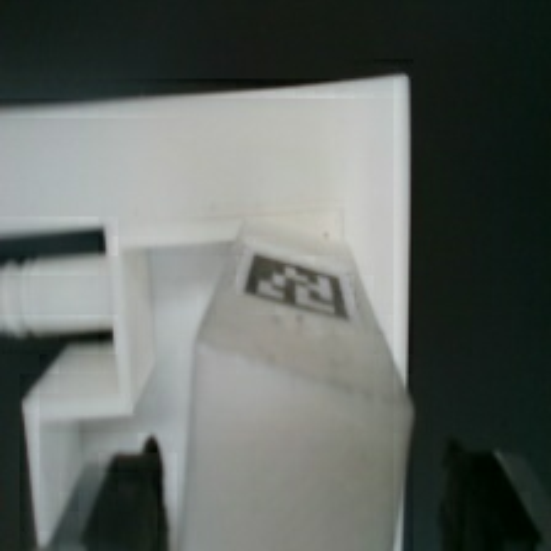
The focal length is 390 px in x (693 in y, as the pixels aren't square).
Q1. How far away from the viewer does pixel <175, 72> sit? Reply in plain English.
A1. The depth at pixel <175, 72> is 13.7 centimeters.

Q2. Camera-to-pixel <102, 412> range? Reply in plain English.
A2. The distance from the camera to pixel <102, 412> is 12.4 centimeters.

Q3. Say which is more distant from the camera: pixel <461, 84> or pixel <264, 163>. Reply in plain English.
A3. In terms of distance to the camera, between pixel <461, 84> and pixel <264, 163> the larger belongs to pixel <461, 84>.

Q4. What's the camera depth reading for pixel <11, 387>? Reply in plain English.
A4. From the viewpoint of this photo, pixel <11, 387> is 15.1 centimeters away.

